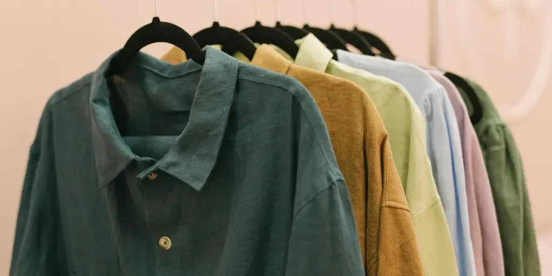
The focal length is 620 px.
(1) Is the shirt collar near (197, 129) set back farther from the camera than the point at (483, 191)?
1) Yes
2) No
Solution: 2
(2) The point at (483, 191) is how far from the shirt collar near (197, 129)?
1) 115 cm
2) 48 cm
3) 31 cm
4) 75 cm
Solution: 2
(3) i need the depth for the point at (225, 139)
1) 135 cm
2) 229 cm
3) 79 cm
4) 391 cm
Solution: 3
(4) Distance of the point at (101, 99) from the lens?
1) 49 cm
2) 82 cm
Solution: 2
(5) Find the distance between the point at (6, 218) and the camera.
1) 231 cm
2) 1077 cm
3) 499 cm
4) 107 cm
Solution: 4
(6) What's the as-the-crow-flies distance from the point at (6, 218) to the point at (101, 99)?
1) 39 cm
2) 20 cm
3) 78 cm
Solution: 1
